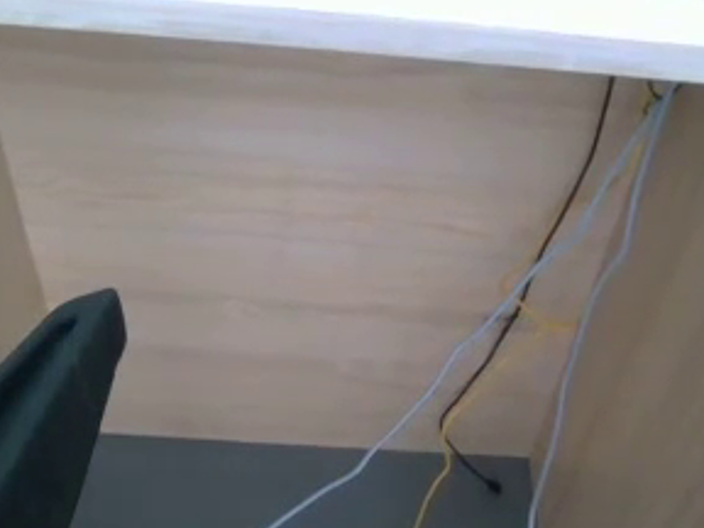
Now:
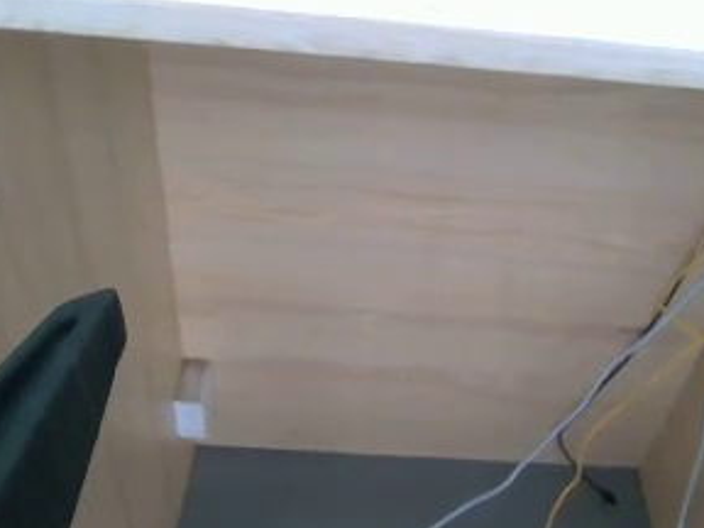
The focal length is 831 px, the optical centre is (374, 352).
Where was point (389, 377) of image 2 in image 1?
[264, 364]
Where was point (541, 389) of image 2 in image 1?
[417, 377]
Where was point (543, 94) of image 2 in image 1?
[367, 76]
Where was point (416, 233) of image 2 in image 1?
[265, 218]
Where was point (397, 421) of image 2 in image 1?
[279, 409]
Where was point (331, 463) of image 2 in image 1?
[217, 450]
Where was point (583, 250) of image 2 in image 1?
[433, 235]
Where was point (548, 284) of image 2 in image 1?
[406, 270]
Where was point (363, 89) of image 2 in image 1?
[187, 72]
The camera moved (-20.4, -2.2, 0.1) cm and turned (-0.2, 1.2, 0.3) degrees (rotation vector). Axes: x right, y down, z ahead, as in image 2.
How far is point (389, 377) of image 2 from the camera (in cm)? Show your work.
Match in image 1: (264, 364)
Lens distortion: small
With the camera's turn undone = (264, 364) rotated by (0.2, -1.2, -0.3) degrees = (246, 362)
Disparity in x = 246 − 389 = -143 px
Pixels from centre = 246 − 374 = -128 px
Depth = (focal length × move right − pixels from centre × move ahead) ÷ disparity = (831 × (-20.4) − (-128) × 0.1) ÷ (-143) = (-16952.4 − (-12.8)) ÷ (-143) = -16939.6 ÷ (-143) = 118.5 cm
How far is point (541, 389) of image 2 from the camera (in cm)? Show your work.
Match in image 1: (417, 377)
Lens distortion: small
With the camera's turn undone = (417, 377) rotated by (0.2, -1.2, -0.3) degrees = (400, 374)
Disparity in x = 400 − 541 = -141 px
Pixels from centre = 400 − 374 = 26 px
Depth = (focal length × move right − pixels from centre × move ahead) ÷ disparity = (831 × (-20.4) − 26 × 0.1) ÷ (-141) = (-16952.4 − 2.6) ÷ (-141) = -16955 ÷ (-141) = 120.2 cm
